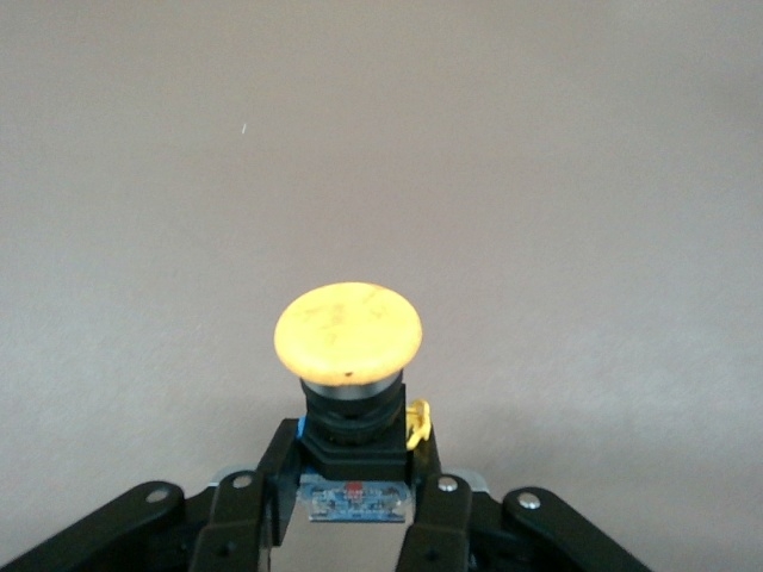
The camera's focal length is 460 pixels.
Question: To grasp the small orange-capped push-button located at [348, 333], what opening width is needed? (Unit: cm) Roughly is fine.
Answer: 4 cm

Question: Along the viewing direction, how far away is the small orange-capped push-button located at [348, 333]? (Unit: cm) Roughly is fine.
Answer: 12 cm

